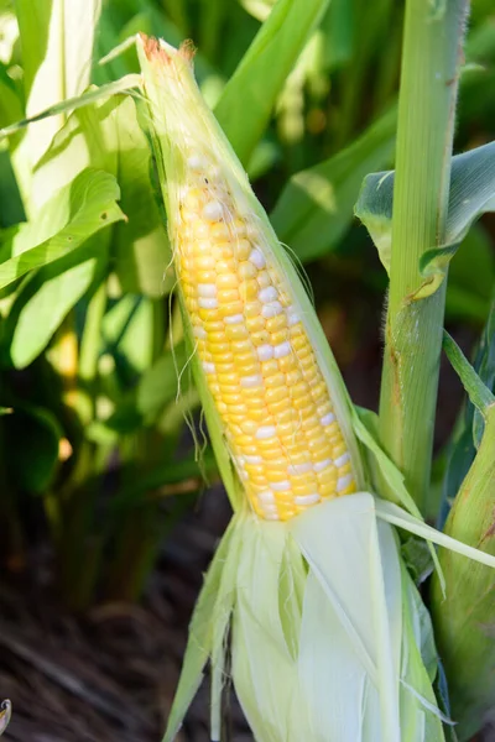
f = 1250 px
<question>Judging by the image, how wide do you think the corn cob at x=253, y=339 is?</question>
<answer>About 41 millimetres</answer>
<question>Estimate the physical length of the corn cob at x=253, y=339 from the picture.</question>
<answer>About 185 millimetres</answer>
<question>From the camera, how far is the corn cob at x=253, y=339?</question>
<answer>About 475 millimetres</answer>
